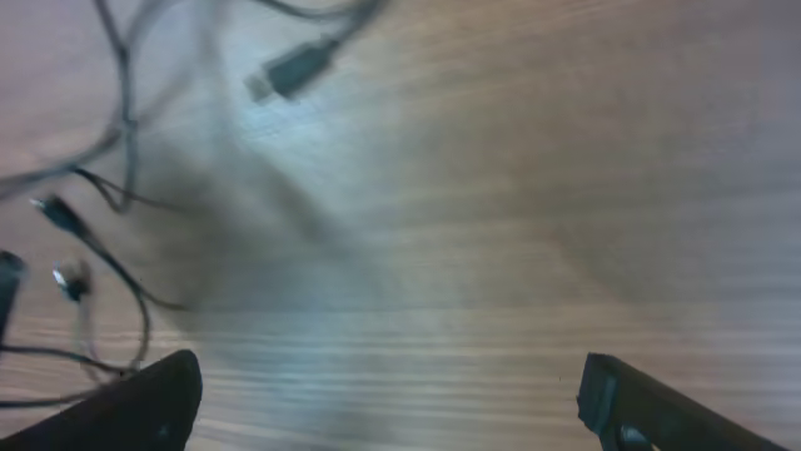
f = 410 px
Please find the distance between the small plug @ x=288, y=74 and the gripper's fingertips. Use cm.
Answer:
16.7 centimetres
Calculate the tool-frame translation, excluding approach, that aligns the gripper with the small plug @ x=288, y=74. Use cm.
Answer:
left by 5.6 centimetres, up by 5.5 centimetres
